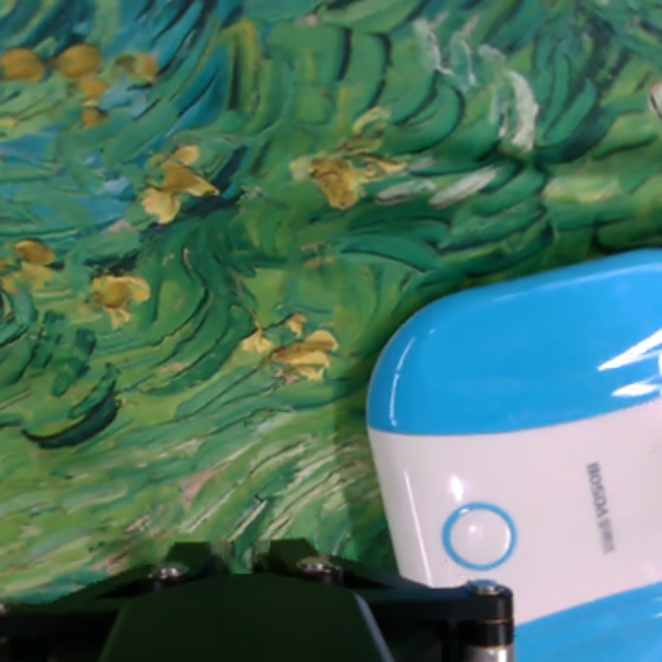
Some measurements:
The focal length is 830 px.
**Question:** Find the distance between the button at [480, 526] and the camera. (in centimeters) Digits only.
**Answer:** 31.2

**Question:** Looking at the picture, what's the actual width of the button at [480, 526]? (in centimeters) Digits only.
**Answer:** 2.6

